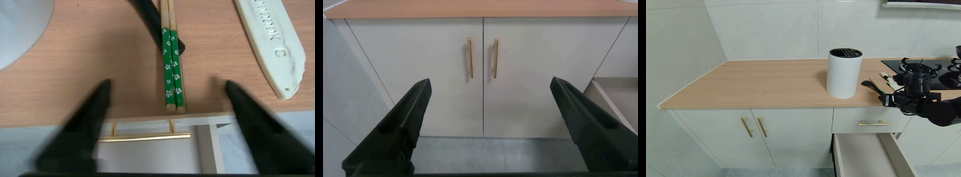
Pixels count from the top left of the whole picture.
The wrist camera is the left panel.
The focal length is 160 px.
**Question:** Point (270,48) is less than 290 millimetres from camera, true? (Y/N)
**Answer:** Y

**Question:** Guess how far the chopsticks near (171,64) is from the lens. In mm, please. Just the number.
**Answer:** 154

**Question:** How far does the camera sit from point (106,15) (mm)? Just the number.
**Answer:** 196

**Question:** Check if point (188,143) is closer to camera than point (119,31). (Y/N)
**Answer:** N

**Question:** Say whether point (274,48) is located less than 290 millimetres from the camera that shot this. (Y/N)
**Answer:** Y

